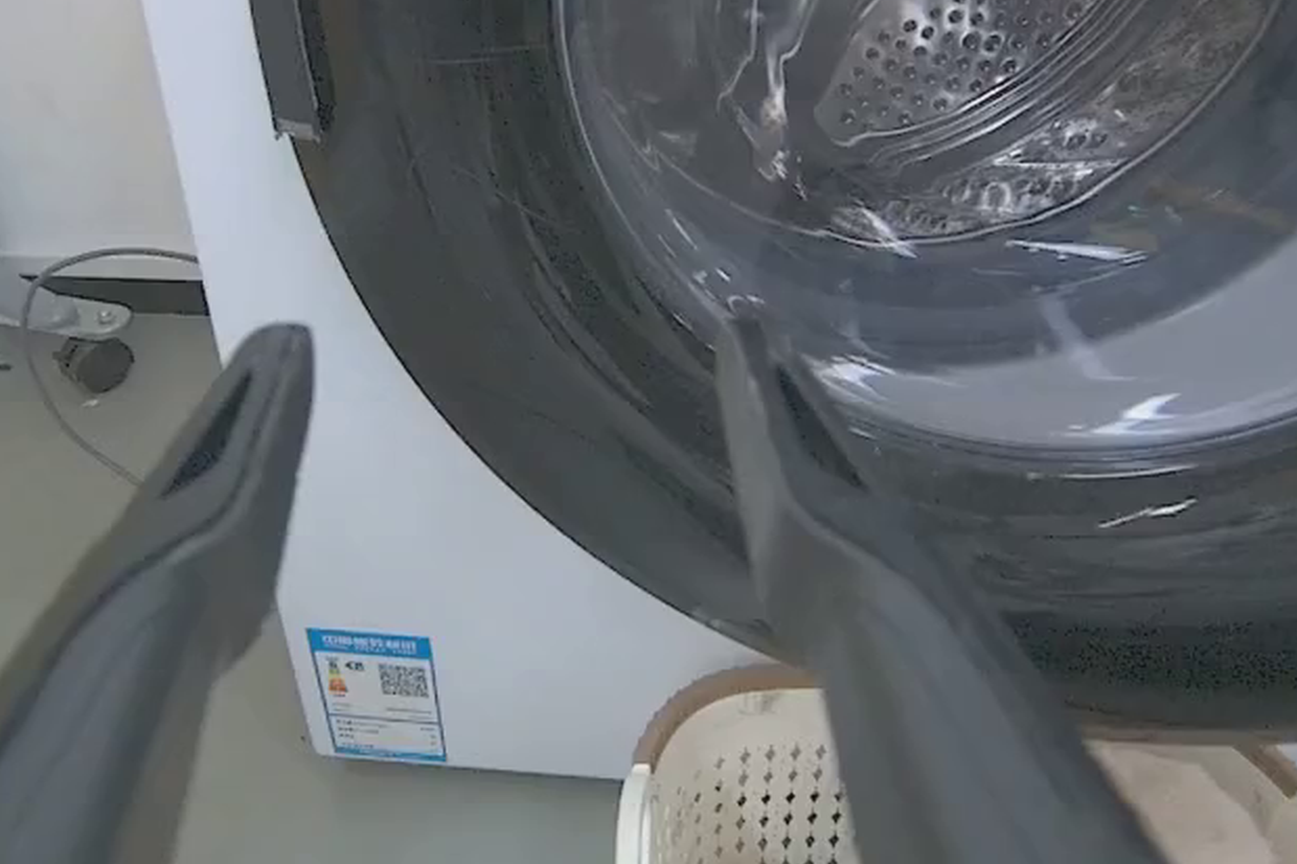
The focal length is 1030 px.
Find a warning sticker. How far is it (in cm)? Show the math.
Pixel: (373, 670)
Edge pixels: (321, 691), (438, 699)
Span in pixels = √((438 - 321)² + (699 - 691)²) = 117 px
Actual span ≈ 6.8 cm
Distance from the camera = focal length × actual span / span in pixels = 1030 × 6.8 / 117 = 59.9 cm
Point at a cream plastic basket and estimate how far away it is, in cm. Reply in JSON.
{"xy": [737, 781], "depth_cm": 51.9}
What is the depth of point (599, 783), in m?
0.628
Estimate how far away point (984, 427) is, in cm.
43.3
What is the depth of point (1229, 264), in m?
0.400
